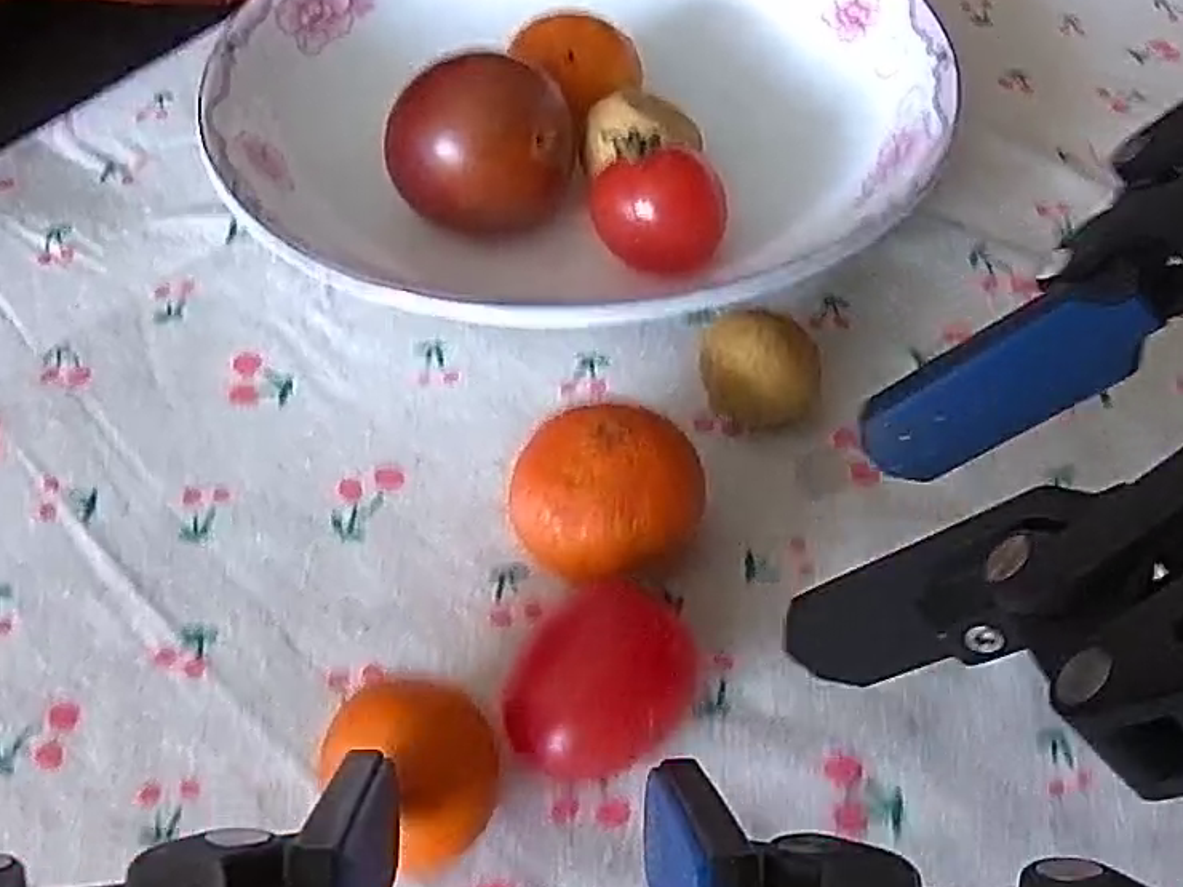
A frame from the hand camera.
Compared with the white flowered bowl at pixel column 809, row 64, is the small orange at pixel column 577, row 50 on the right or the left in the picture? -> Left.
To be at the small orange at pixel column 577, row 50, must the red tomato at pixel column 595, row 692 go farther from the camera or closer to it? -> Farther.
Keeping the white flowered bowl at pixel column 809, row 64 where it is, which way must the red tomato at pixel column 595, row 692 be moved to reach it, right or left? -> Right.
To reach the white flowered bowl at pixel column 809, row 64, which is stationary, would the red tomato at pixel column 595, row 692 move closer to the camera or farther from the camera? -> Farther.
Is the red tomato at pixel column 595, row 692 wider than 6 cm in width? Answer yes or no. -> No.
To get to the red tomato at pixel column 595, row 692, does the white flowered bowl at pixel column 809, row 64 need to travel up or down in the frame? -> Down.
